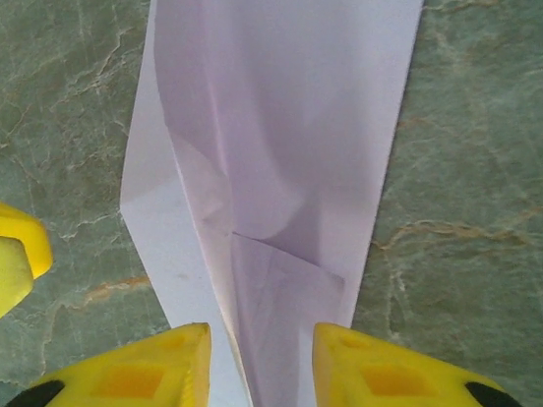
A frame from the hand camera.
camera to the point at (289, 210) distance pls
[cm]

11.6 cm.

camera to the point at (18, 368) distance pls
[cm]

19.9 cm.

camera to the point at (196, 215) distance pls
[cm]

13.4 cm.

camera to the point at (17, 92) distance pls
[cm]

18.9 cm.

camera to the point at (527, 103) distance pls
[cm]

8.6 cm.

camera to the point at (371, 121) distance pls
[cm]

10.3 cm.

